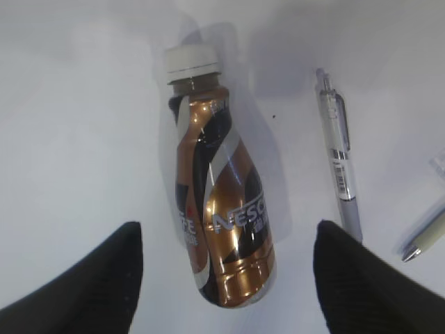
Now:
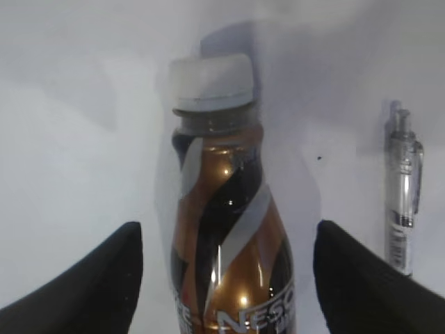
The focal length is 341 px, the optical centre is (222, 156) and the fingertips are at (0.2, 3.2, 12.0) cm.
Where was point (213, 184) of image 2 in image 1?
[198, 126]
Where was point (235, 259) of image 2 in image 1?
[219, 176]
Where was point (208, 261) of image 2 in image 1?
[201, 181]
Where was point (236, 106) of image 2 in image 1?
[208, 73]
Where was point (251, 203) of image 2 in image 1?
[225, 138]
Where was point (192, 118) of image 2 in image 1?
[180, 84]
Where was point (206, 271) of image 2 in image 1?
[201, 187]
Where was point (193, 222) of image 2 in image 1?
[189, 155]
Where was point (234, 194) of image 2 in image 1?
[213, 133]
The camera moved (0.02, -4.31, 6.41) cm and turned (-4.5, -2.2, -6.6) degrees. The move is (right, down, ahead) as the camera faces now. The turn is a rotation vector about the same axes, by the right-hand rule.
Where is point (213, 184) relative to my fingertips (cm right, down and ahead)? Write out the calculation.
Same point in image 1: (198, 126)
Lens distortion: small
Corrected for the turn = (198, 126) rotated by (4.5, 2.2, 6.6) degrees = (216, 97)
Shift in y = 97 - 184 = -87 px
Pixels from centre = 97 - 156 = -59 px
Depth = (focal length · move down - pixels from centre · move ahead) / shift = (341 · (-4.31) - (-59) · 6.41) / (-87) = (-1469.71 - (-378.19)) / (-87) = -1091.52 / (-87) = 12.5 cm
Right of the camera = (x - centre x) · depth / focal length = (213 - 222) · 12.5 / 341 = -0.3 cm
Down from the camera = (y - centre y) · depth / focal length = (184 - 156) · 12.5 / 341 = 1.0 cm
Offset = (right, down, depth) - fingertips = (-0.3, 1.0, 12.5) - (0.2, 3.2, 12.0) = (-0.5, -2.2, 0.5) cm
If I closed now, would that point be between the fingertips? no
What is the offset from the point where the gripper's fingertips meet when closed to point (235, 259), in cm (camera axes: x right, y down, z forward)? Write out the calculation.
Same point in image 1: (219, 176)
Lens distortion: small
Corrected for the turn = (219, 176) rotated by (4.5, 2.2, 6.6) degrees = (231, 150)
Shift in y = 150 - 259 = -109 px
Pixels from centre = 150 - 156 = -6 px
Depth = (focal length · move down - pixels from centre · move ahead) / shift = (341 · (-4.31) - (-6) · 6.41) / (-109) = (-1469.71 - (-38.46)) / (-109) = -1431.25 / (-109) = 13.1 cm
Right of the camera = (x - centre x) · depth / focal length = (235 - 222) · 13.1 / 341 = 0.5 cm
Down from the camera = (y - centre y) · depth / focal length = (259 - 156) · 13.1 / 341 = 4.0 cm
Offset = (right, down, depth) - fingertips = (0.5, 4.0, 13.1) - (0.2, 3.2, 12.0) = (0.3, 0.8, 1.1) cm
If I closed now, would that point be between the fingertips? maybe
